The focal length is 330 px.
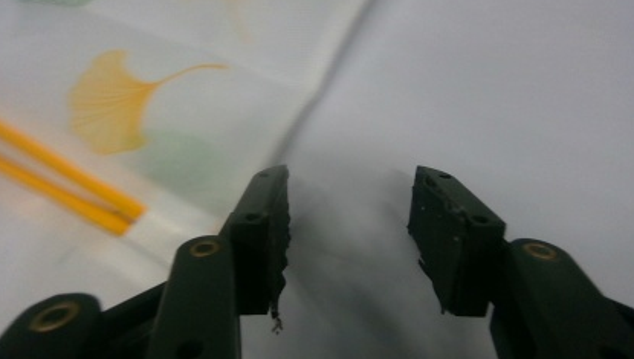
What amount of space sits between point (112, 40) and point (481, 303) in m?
0.184

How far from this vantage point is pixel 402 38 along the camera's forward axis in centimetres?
15.8

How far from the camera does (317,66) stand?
0.499 feet

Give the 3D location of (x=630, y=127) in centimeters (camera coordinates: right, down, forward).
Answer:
(13.2, -2.2, 13.9)

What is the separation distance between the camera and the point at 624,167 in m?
0.131

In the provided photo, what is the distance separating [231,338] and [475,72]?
15.3 centimetres

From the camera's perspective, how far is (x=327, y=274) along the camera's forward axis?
0.391 feet

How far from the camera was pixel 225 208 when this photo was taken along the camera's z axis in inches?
4.58

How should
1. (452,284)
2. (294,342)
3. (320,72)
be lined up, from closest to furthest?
(452,284), (294,342), (320,72)

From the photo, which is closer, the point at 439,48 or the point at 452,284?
the point at 452,284

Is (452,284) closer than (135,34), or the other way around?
(452,284)

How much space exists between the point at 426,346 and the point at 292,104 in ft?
0.337

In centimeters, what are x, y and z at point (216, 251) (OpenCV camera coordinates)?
(-2.0, 1.5, 6.7)

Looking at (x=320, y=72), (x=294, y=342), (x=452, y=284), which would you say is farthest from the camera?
(x=320, y=72)

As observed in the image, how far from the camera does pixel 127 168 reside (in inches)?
5.13

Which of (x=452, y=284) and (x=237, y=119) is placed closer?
(x=452, y=284)

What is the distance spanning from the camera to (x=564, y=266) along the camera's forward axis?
6.2 centimetres

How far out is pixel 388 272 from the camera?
0.358 feet

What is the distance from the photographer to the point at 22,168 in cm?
13.0

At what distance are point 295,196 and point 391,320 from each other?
0.170 feet

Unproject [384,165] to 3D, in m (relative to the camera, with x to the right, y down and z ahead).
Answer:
(0.027, -0.005, 0.132)

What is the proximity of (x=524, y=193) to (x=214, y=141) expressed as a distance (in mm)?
124
